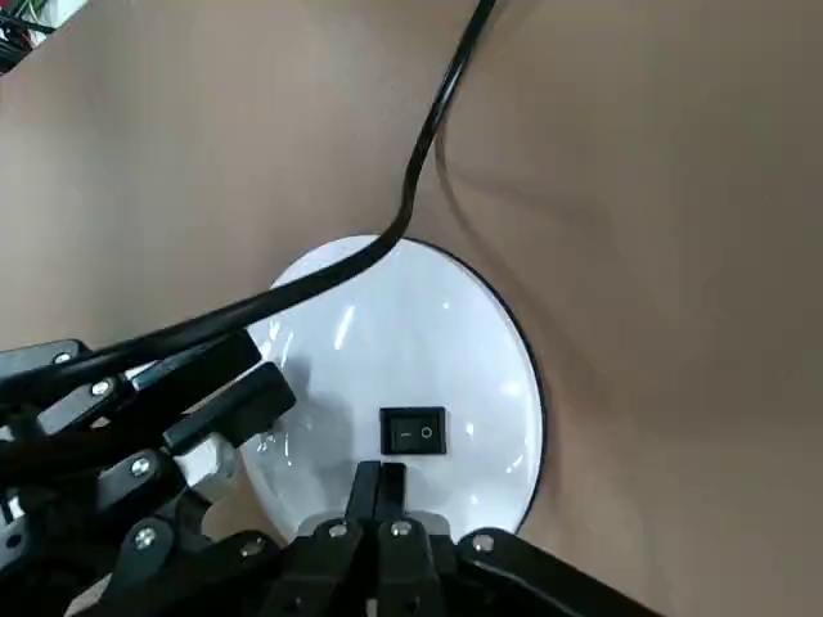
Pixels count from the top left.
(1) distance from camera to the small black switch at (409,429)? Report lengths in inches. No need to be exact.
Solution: It's 7 in away.
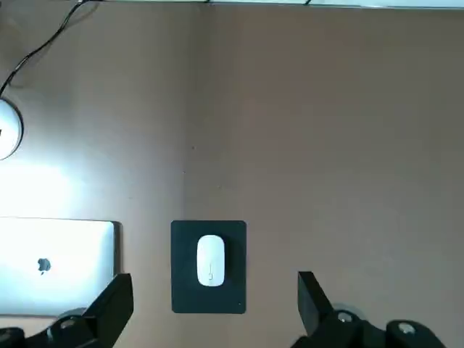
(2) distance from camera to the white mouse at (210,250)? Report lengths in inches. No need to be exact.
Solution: It's 23 in away.
